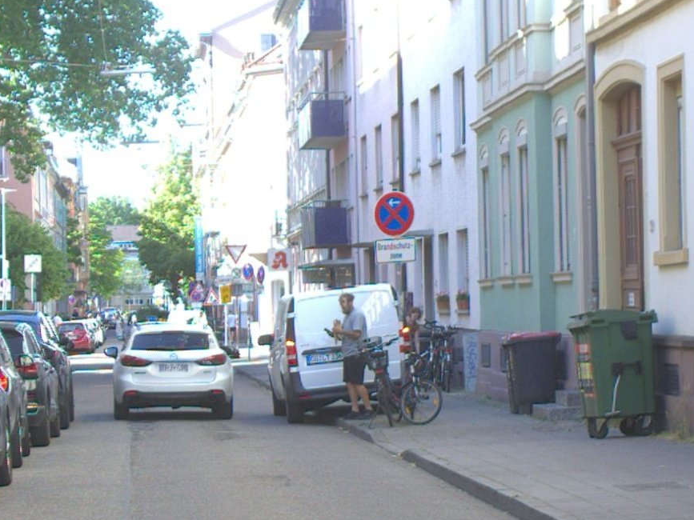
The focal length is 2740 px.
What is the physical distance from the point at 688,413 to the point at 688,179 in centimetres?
249

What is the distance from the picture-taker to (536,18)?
39.7m

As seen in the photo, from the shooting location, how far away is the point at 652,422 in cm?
2944

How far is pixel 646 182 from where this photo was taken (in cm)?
3314

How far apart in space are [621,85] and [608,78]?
1.12 metres

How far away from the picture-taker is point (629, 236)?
33195 millimetres

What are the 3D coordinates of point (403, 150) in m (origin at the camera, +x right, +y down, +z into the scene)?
(1.30, -2.53, 64.07)

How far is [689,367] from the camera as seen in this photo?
29333 mm

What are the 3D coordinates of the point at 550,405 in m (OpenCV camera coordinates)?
(2.64, 1.88, 35.87)

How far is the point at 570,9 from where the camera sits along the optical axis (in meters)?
37.5

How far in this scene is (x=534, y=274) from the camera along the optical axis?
41070mm

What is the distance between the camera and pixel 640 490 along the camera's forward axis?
22.1m

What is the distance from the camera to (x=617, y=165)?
33483 millimetres

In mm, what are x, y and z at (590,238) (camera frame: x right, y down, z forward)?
(3262, -290, 37161)
